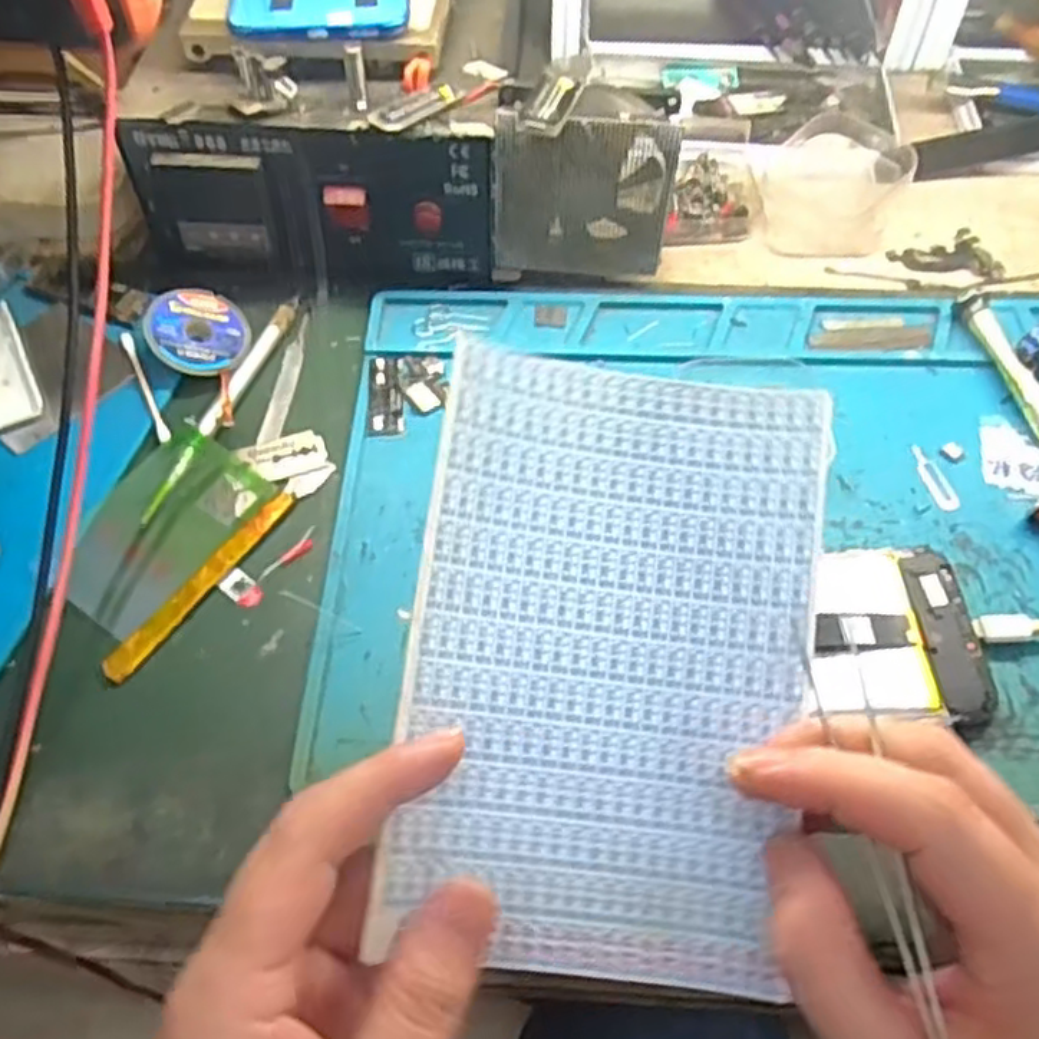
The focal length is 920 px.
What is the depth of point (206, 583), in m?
0.358
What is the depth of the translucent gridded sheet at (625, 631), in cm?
25.8
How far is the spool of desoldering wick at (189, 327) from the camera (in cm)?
42.3
